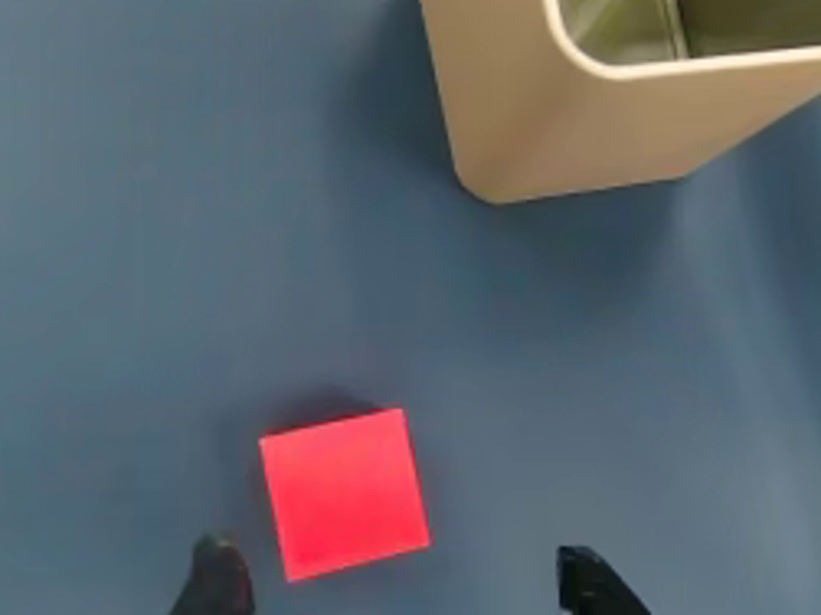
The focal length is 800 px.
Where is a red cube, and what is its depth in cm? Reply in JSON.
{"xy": [335, 466], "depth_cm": 19.0}
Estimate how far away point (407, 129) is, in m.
0.214
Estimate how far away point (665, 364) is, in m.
0.229
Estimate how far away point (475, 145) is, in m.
0.199
